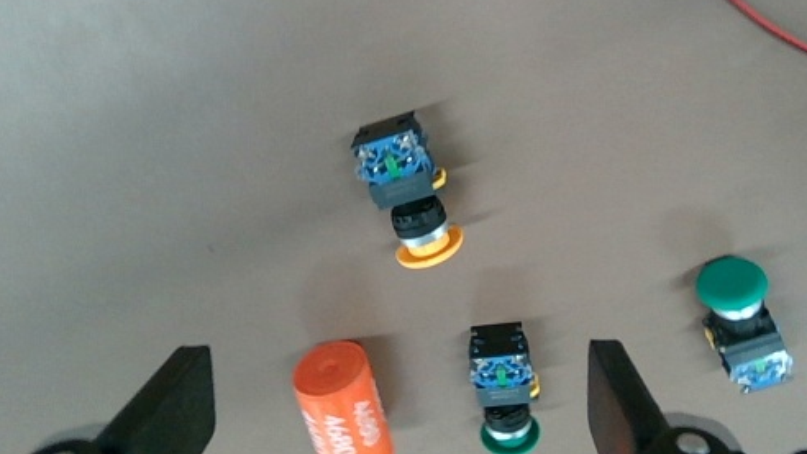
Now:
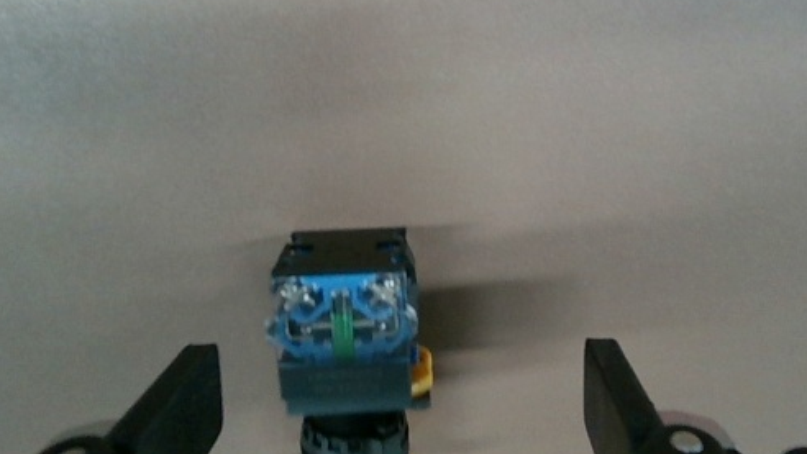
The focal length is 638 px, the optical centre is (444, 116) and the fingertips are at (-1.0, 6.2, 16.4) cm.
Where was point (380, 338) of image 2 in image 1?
[409, 164]
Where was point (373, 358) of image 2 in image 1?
[409, 174]
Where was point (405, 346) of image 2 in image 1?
[422, 165]
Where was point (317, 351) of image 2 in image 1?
[383, 177]
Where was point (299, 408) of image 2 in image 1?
[384, 206]
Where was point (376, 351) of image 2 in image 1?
[409, 171]
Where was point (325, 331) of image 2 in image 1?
[383, 167]
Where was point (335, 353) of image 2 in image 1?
[391, 176]
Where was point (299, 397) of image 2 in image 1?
[381, 200]
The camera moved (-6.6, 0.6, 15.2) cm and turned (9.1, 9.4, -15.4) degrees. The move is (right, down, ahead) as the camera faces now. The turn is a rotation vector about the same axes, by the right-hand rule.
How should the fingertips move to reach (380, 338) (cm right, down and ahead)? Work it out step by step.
Match in image 1: (409, 164)
Lens distortion: small
Corrected for the turn = (409, 164) rotated by (-9.1, -9.4, 15.4) degrees = (275, 243)
Parallax in x = 275 - 380 = -105 px
Pixels from centre = 275 - 444 = -169 px
Depth = (focal length * move right - pixels from centre * move ahead) / parallax = (638 * (-6.6) - (-169) * 15.2) / (-105) = (-4210.8 - (-2568.8)) / (-105) = -1642 / (-105) = 15.6 cm
Right of the camera = (x - centre x) * depth / focal length = (380 - 444) * 15.6 / 638 = -1.6 cm
Down from the camera = (y - centre y) * depth / focal length = (338 - 116) * 15.6 / 638 = 5.4 cm
From the fingertips = (right, down, depth) - fingertips = (-1.6, 5.4, 15.6) - (-1.0, 6.2, 16.4) = (-0.6, -0.8, -0.8) cm
Would closing now pinch that exact spot? yes
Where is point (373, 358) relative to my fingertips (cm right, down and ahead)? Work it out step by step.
Match in image 1: (409, 174)
Lens distortion: small
Corrected for the turn = (409, 174) rotated by (-9.1, -9.4, 15.4) degrees = (272, 254)
Parallax in y = 254 - 358 = -104 px
Pixels from centre = 254 - 116 = 138 px
Depth = (focal length * move down - pixels from centre * move ahead) / parallax = (638 * 0.6 - 138 * 15.2) / (-104) = (382.8 - 2097.6) / (-104) = -1714.8 / (-104) = 16.5 cm
Right of the camera = (x - centre x) * depth / focal length = (373 - 444) * 16.5 / 638 = -1.8 cm
Down from the camera = (y - centre y) * depth / focal length = (358 - 116) * 16.5 / 638 = 6.3 cm
From the fingertips = (right, down, depth) - fingertips = (-1.8, 6.3, 16.5) - (-1.0, 6.2, 16.4) = (-0.8, 0.1, 0.1) cm
Would closing now pinch that exact spot? yes
